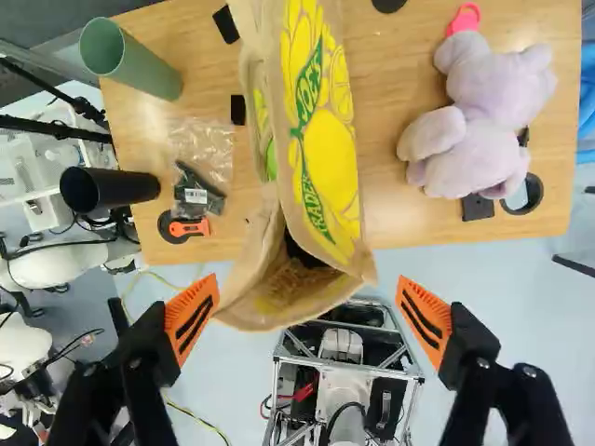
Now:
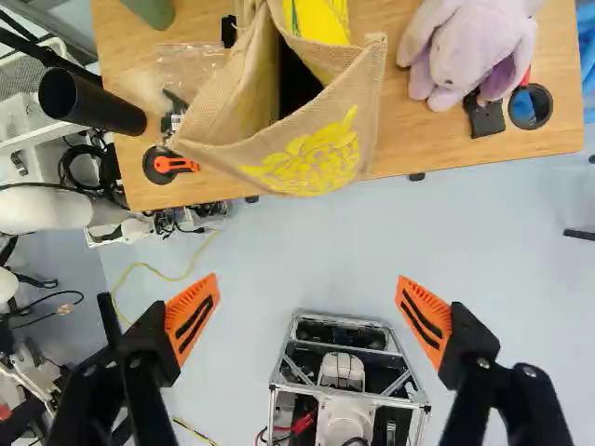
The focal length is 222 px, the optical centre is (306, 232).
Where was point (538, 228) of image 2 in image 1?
[529, 254]
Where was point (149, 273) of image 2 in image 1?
[157, 282]
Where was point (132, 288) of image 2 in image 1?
[141, 295]
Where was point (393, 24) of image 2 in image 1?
[396, 111]
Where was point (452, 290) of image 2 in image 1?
hidden
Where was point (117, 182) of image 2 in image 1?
[128, 218]
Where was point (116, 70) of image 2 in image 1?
[128, 136]
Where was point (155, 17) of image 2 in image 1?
[163, 90]
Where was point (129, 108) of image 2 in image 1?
[143, 181]
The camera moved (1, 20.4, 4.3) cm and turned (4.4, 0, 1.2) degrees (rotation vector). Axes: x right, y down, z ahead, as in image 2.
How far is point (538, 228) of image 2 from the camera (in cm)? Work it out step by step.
In image 1: (529, 254)
Lens distortion: too large to triangulate
Estimated depth ≈ 112.0 cm
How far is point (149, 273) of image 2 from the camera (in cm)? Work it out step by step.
In image 1: (157, 282)
Lens distortion: small
Corrected for the turn = (157, 282) rotated by (-4.4, 0, -1.2) degrees = (155, 303)
Parallax in y = 303 - 273 = 30 px
Pixels from centre = 303 - 232 = 71 px
Depth = (focal length × move down - pixels from centre × move ahead) / parallax = (222 × 20.4 - 71 × 4.3) / 30 = (4528.8 - 305.3) / 30 = 4223.5 / 30 = 140.8 cm
